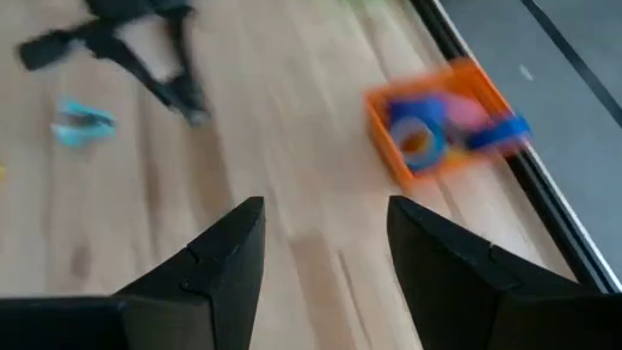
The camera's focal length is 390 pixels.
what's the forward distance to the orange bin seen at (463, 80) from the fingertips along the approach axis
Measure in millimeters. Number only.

361

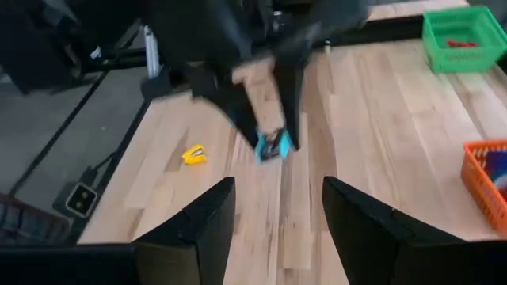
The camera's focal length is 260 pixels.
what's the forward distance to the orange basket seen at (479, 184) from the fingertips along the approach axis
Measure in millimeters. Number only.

181

